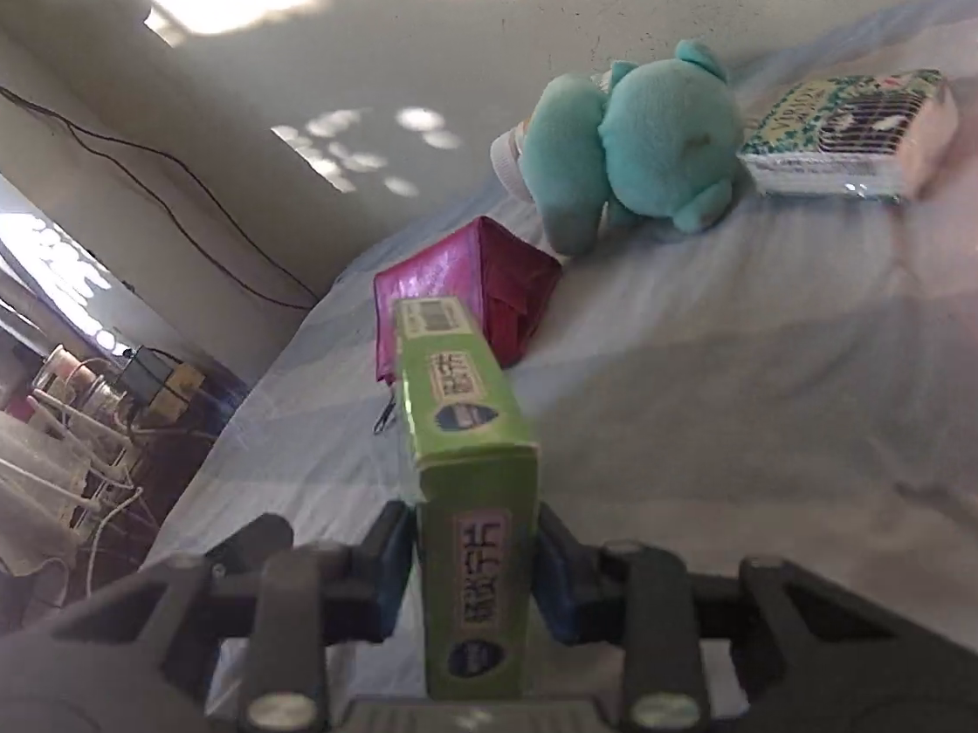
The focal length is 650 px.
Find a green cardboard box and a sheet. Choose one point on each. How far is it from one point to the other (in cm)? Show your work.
Green cardboard box: at (460, 451), depth ≈ 11.1 cm
Sheet: at (912, 403), depth ≈ 13.8 cm
Gap in the image plane ≈ 11.3 cm
Depth gap = 13.8 - 11.1 = 2.7 cm
Straight-line distance = sqrt(gap in the image plane^2 + depth gap^2) = sqrt(11.3^2 + 2.7^2) = 11.6 cm
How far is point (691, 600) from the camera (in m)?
0.080
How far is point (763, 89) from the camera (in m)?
0.312
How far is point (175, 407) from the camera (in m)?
0.730
